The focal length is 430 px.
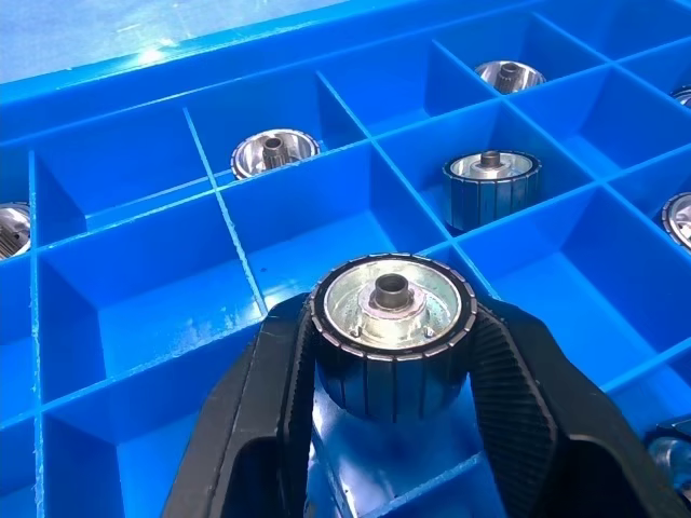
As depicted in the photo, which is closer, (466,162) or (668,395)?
(668,395)

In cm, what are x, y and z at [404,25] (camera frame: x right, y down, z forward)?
(2.7, -9.9, 17.8)

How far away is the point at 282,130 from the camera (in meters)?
0.17

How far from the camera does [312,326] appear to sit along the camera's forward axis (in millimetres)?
86

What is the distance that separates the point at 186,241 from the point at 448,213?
3.83 inches

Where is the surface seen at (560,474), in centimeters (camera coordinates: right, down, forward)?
(3.2, 3.1, 6.0)

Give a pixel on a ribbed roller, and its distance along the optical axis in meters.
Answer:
(392, 335), 0.083 meters

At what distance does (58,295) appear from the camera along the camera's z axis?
0.418 ft

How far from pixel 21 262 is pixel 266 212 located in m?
0.08

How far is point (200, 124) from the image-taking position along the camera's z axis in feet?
0.56

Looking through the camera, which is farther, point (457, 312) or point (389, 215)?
point (389, 215)

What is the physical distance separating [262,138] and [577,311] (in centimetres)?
13.3

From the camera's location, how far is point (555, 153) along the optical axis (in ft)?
0.48

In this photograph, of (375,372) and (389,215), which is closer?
(375,372)

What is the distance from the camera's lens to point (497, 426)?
76mm

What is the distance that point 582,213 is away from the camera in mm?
146

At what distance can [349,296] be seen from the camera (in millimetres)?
93
